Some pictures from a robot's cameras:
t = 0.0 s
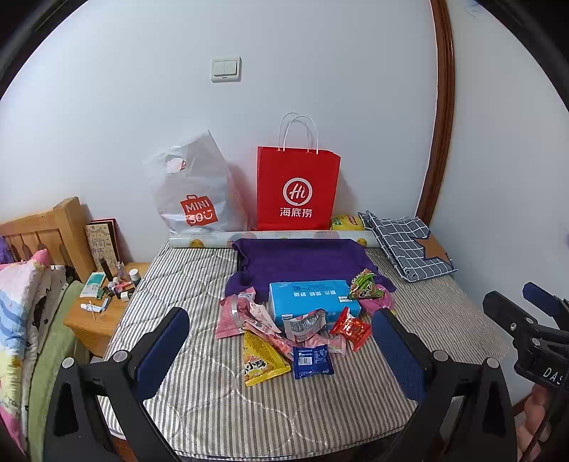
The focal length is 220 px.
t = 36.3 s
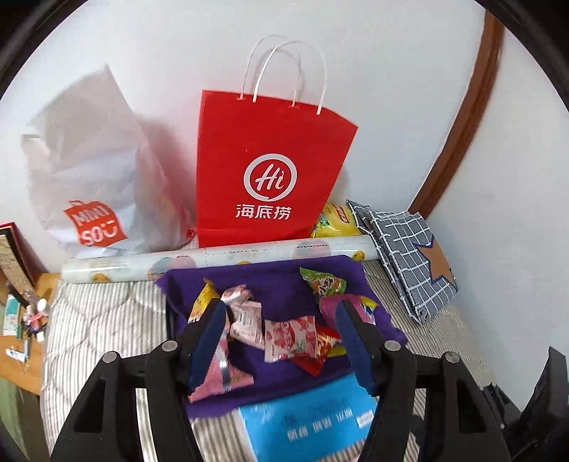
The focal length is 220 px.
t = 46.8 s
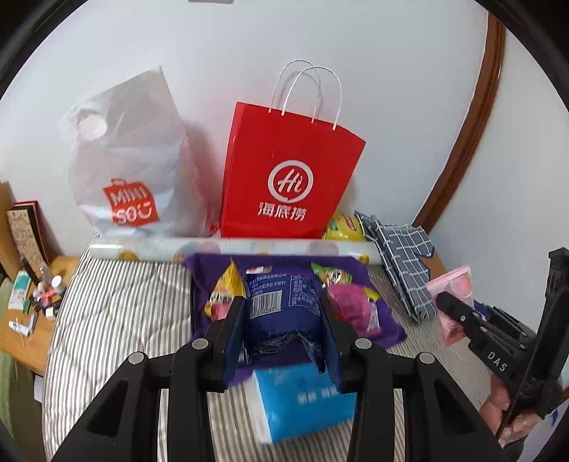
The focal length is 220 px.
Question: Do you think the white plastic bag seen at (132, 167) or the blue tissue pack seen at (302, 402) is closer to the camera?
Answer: blue tissue pack

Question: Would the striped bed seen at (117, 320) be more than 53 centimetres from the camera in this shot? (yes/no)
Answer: No.

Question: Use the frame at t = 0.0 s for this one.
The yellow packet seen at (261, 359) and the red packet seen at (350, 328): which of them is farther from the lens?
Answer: red packet

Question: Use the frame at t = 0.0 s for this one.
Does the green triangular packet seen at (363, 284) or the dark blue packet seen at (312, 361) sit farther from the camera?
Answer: green triangular packet

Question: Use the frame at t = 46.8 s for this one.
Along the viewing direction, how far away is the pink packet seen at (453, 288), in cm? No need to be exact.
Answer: 16

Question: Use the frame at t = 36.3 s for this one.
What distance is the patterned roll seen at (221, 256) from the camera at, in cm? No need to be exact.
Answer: 33

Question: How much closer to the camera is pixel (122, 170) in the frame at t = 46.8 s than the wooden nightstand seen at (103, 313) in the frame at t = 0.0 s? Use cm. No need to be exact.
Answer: 29

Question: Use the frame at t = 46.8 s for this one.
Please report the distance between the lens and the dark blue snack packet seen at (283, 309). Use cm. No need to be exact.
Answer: 10

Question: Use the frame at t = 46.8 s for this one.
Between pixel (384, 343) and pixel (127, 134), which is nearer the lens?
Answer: pixel (127, 134)

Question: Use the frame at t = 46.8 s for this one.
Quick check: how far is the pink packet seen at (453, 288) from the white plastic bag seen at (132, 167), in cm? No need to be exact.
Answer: 41

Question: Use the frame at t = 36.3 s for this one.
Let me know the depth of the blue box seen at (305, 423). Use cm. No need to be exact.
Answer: 17

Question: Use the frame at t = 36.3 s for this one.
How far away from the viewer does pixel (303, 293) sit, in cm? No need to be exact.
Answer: 36

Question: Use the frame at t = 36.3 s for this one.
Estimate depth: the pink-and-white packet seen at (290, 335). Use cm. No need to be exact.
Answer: 27

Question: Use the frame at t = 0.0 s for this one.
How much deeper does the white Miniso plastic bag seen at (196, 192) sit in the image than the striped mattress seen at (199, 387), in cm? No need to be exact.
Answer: 27

